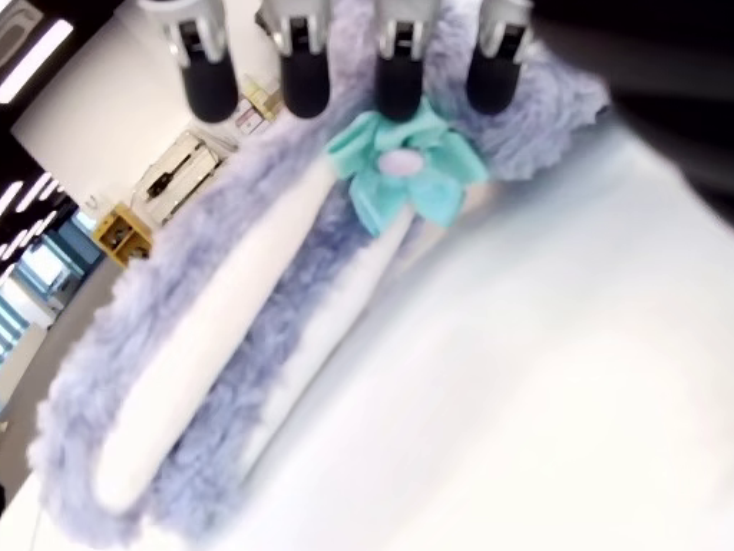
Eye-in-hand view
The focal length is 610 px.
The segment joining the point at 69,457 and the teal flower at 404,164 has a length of 12.5 cm.
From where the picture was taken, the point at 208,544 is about 17.5 cm away.
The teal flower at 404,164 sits 16.9 cm from the camera.
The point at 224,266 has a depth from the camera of 15.4 cm.
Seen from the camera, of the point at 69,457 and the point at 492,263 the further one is the point at 492,263.
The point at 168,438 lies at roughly 15.9 cm from the camera.
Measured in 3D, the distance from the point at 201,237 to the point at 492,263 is 8.1 cm.
